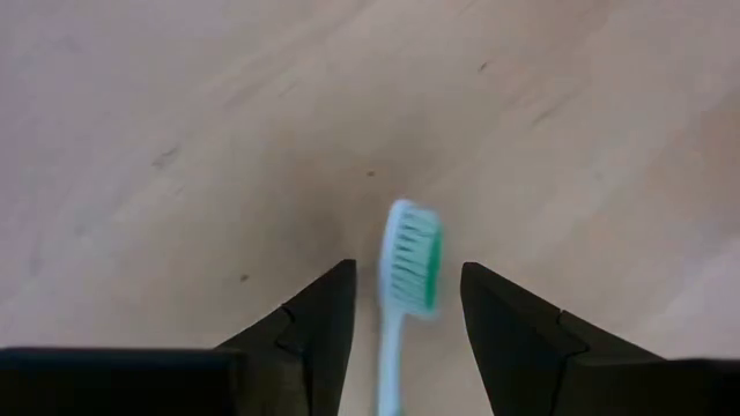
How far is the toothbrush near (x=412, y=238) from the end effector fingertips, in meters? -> 0.011
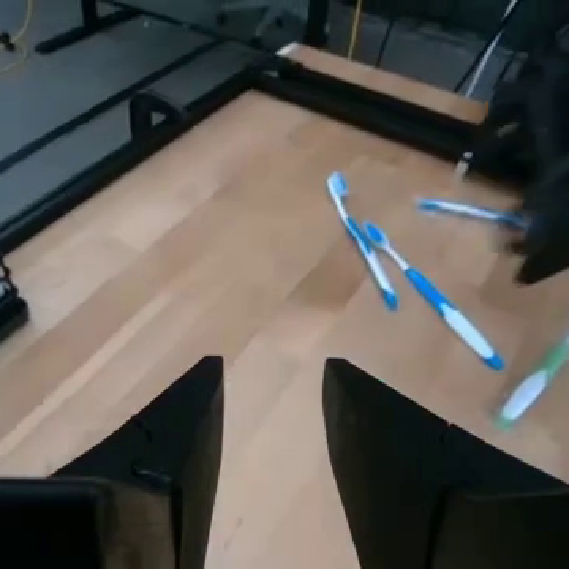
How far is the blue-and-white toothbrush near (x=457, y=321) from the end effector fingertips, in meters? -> 0.387
